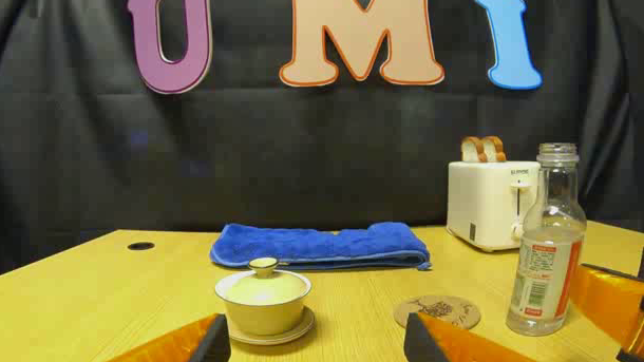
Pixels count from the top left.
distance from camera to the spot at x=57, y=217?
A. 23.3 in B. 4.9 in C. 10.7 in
A
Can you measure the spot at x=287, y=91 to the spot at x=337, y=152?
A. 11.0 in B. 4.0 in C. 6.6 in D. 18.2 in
C
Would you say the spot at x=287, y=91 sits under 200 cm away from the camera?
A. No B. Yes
B
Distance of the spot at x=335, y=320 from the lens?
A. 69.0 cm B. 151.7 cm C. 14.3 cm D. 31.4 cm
D
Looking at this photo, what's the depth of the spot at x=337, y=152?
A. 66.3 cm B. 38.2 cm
A
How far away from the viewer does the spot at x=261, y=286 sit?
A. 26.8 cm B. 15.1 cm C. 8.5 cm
A
